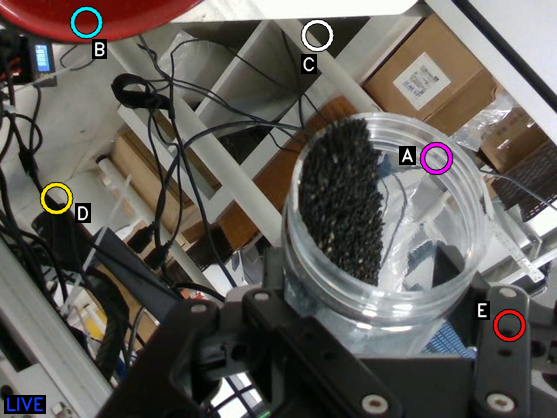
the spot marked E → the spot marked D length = 68.0 inches
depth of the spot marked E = 4.9 inches
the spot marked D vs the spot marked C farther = The spot marked D
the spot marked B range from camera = 8.0 inches
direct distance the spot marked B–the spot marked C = 45.1 inches
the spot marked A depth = 7.5 inches
